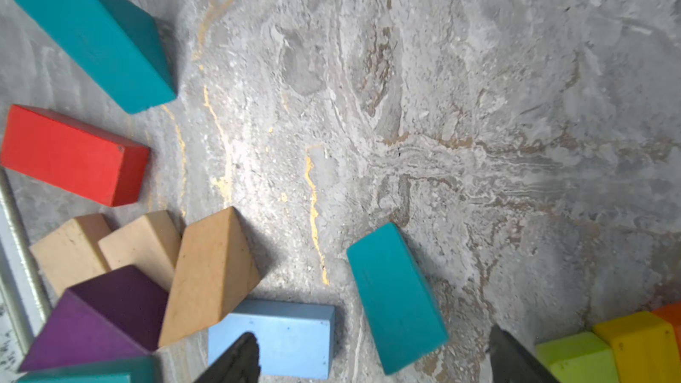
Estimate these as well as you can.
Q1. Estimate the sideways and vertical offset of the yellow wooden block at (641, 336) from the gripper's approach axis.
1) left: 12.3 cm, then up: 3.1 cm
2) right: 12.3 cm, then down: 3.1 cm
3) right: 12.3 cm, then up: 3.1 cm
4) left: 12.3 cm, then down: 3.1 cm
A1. 2

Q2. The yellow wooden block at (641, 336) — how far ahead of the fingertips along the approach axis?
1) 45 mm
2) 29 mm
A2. 2

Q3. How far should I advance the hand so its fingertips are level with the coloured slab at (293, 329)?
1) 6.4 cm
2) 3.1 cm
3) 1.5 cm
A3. 2

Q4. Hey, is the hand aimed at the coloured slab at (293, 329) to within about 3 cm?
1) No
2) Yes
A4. 1

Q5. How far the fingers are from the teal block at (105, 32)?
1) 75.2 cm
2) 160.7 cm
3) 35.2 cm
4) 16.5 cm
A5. 4

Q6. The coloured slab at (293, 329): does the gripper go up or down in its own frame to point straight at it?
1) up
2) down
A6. 2

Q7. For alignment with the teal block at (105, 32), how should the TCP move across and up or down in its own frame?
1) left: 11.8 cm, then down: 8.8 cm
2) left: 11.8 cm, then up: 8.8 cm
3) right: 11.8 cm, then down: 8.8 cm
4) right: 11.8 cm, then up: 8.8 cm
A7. 2

